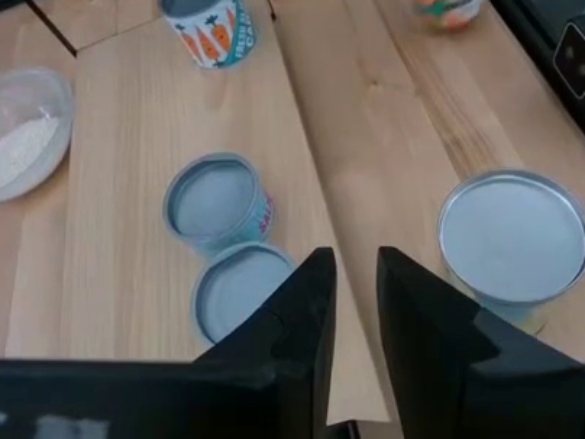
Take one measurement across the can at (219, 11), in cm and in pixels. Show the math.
Physical size ≈ 5.7 cm
Edge pixels: (176, 30), (243, 2)
Apparent size = √((243 − 176)² + (30 − 2)²) = 73 px
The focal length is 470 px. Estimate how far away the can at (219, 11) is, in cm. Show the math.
Depth = focal length × physical size ÷ apparent size = 470 × 5.7 ÷ 73 = 36.7 cm
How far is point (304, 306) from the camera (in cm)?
7.4
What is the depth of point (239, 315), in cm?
25.6
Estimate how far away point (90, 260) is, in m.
0.34
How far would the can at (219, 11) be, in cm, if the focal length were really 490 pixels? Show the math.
Depth = focal length × physical size ÷ apparent size = 490 × 5.7 ÷ 73 = 38.3 cm
